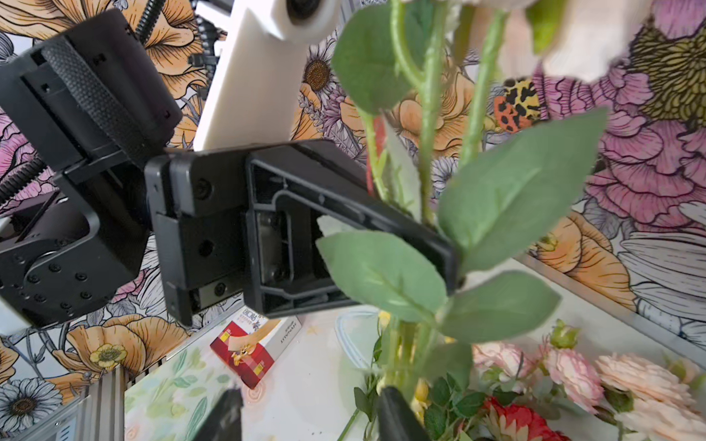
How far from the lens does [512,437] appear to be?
1.238ft

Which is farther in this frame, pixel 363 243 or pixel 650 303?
pixel 650 303

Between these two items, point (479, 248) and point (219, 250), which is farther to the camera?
point (219, 250)

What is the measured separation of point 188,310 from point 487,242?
11.3 centimetres

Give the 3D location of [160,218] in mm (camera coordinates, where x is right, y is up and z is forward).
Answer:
(-74, 1, 120)

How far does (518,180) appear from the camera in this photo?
0.301 feet

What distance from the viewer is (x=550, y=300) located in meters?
0.12

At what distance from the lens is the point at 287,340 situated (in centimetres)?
57.2

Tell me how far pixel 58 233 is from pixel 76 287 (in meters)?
0.03

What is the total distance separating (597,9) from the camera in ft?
0.25

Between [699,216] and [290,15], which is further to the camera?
[699,216]

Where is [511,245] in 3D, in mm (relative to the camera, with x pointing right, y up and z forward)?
(44, -6, 102)

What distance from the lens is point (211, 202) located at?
4.63 inches

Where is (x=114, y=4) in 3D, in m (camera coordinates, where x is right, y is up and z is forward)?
(-0.337, 0.285, 0.425)

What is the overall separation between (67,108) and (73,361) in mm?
663

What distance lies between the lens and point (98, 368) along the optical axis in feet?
2.03

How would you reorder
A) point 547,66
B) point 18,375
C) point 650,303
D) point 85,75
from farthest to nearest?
1. point 18,375
2. point 650,303
3. point 85,75
4. point 547,66

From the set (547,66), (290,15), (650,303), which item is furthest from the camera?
(650,303)

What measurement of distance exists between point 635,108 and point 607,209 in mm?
124

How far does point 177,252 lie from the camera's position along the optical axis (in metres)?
0.12

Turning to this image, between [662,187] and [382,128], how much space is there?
409 millimetres

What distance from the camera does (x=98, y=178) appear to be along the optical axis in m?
0.17

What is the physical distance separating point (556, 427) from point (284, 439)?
33.5cm
